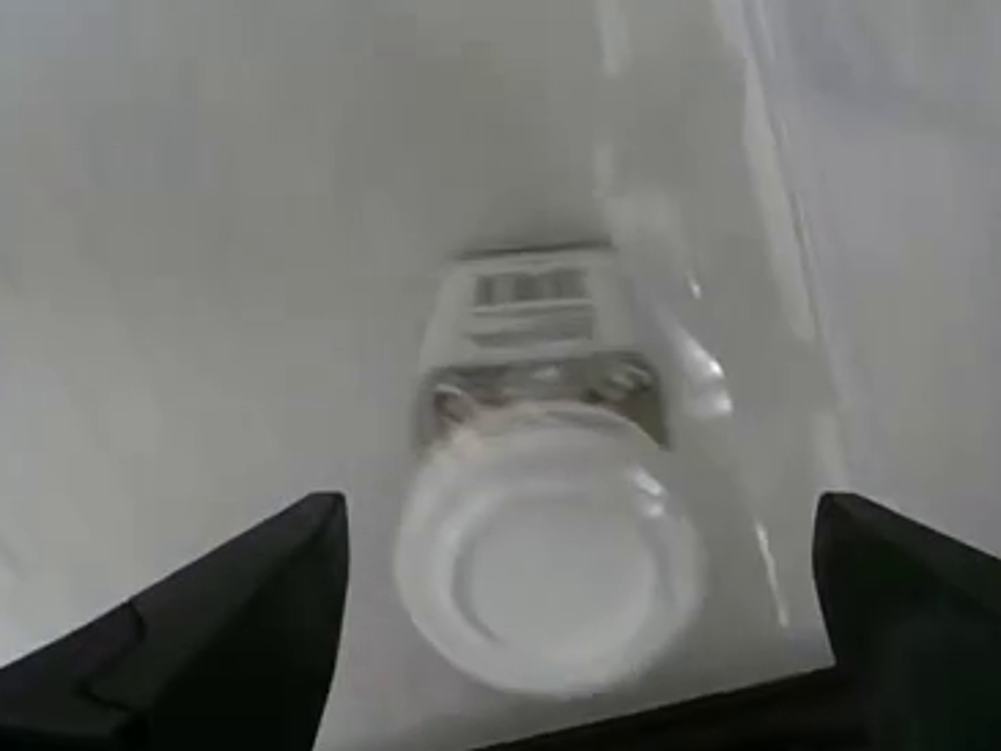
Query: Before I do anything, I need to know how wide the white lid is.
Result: 1.7 inches
